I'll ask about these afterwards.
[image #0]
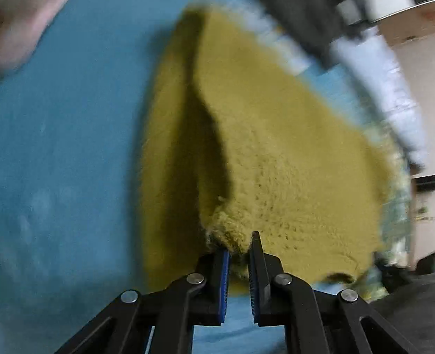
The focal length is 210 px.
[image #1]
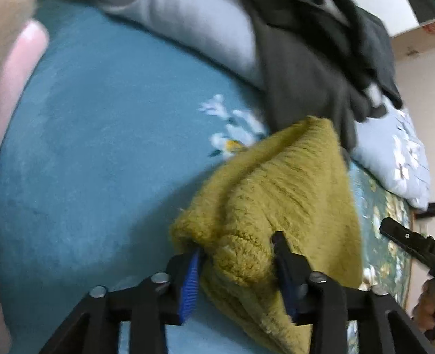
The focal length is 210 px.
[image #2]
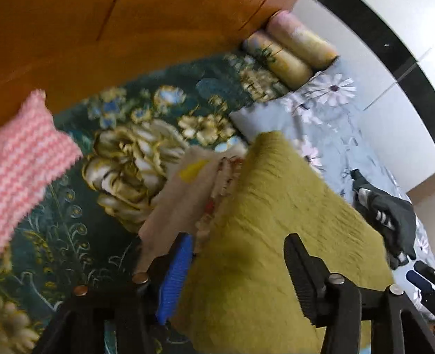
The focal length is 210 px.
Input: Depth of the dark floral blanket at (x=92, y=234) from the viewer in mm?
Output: 245 mm.
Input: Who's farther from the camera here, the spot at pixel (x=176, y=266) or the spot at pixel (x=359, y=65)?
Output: The spot at pixel (x=359, y=65).
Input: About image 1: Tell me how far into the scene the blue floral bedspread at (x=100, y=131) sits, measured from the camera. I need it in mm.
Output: 156 mm.
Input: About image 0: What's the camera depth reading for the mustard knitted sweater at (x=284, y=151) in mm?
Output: 191 mm.
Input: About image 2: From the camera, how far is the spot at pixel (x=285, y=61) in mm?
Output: 878 mm.
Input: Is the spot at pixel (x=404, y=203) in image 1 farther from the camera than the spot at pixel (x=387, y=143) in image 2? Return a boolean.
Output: False
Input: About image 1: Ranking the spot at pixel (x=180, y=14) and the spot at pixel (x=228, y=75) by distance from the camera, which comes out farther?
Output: The spot at pixel (x=228, y=75).
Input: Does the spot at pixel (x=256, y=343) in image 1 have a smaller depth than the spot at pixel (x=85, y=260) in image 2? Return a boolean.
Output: True
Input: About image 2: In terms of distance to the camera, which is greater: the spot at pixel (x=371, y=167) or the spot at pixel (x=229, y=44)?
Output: The spot at pixel (x=371, y=167).
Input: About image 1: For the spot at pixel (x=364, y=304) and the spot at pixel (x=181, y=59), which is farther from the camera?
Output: The spot at pixel (x=181, y=59).
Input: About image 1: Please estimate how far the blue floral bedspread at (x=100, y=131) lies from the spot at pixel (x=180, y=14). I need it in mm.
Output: 144 mm.
